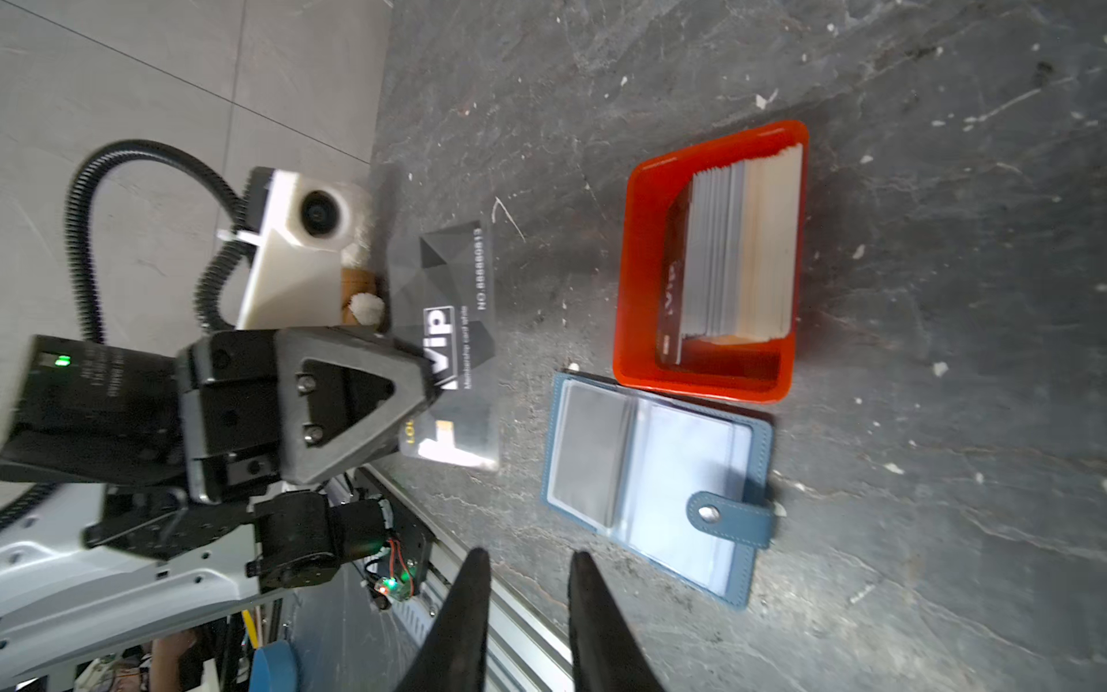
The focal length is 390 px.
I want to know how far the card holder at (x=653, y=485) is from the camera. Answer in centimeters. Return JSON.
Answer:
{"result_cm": 25.7}
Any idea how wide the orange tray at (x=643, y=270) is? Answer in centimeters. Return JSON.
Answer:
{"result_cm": 9.7}
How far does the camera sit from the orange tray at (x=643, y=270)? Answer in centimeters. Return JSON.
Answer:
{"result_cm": 25.7}
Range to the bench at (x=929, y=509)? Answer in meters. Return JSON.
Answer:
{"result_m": 0.176}
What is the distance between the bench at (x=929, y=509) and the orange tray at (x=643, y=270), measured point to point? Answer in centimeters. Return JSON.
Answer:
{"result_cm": 17.7}
